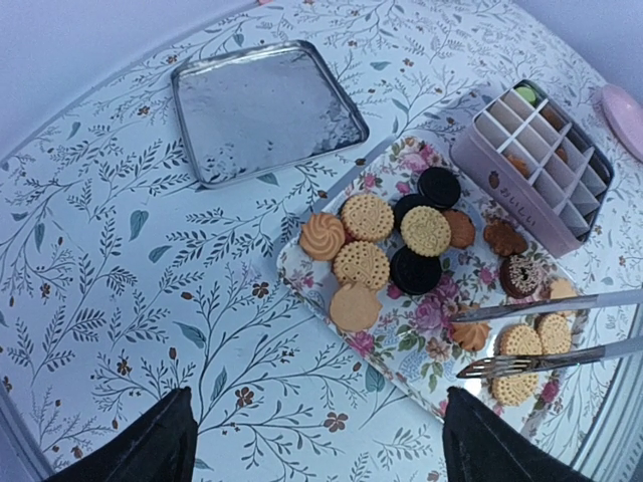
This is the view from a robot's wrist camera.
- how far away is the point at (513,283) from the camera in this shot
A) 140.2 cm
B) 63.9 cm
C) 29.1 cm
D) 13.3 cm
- C
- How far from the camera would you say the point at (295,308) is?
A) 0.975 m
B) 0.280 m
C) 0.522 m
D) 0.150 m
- B
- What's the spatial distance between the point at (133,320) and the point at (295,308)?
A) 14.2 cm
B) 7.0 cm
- A
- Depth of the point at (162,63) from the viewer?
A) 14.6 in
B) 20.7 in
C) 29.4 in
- A
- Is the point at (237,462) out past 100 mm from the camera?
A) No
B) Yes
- B
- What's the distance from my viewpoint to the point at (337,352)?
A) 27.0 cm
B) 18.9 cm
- A
